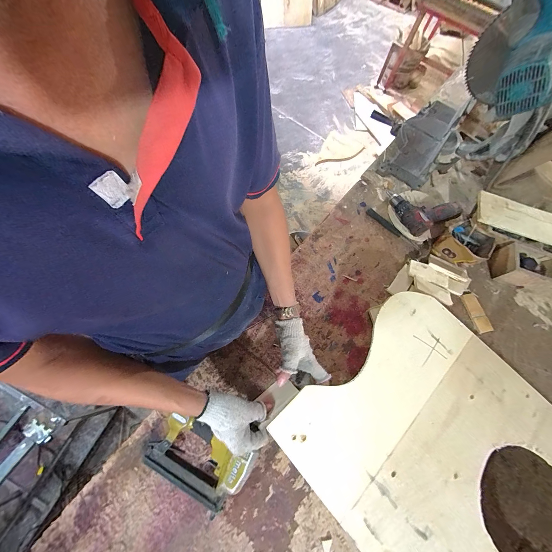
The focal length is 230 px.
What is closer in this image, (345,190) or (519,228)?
(519,228)

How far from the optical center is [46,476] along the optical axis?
98.6 centimetres

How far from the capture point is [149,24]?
0.137 meters

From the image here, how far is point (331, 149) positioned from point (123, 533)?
2.165 metres

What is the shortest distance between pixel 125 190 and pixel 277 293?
0.336m

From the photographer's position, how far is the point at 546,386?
57.6 cm

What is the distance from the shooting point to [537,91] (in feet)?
1.665

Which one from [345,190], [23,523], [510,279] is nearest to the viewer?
[510,279]

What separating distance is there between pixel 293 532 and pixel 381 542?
17.6cm

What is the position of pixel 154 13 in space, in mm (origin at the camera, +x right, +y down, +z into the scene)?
(-71, -153, 135)

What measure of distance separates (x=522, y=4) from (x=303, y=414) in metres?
1.029

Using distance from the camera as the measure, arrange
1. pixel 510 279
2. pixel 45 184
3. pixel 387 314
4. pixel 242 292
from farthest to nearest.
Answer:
pixel 510 279, pixel 387 314, pixel 242 292, pixel 45 184

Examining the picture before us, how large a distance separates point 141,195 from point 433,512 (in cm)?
62.0

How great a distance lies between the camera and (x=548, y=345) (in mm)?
607

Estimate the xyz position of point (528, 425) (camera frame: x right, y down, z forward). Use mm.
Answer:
(479, 284, 441)

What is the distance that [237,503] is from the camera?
46.9 cm

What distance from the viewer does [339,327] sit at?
617 mm

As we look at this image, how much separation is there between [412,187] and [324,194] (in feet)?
3.073

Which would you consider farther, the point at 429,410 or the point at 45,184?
the point at 429,410

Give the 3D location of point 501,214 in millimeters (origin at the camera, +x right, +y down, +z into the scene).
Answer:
(678, -183, 699)

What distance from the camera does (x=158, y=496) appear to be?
0.463 metres

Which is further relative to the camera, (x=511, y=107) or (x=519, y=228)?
(x=519, y=228)

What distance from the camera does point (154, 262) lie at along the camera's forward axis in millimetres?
235
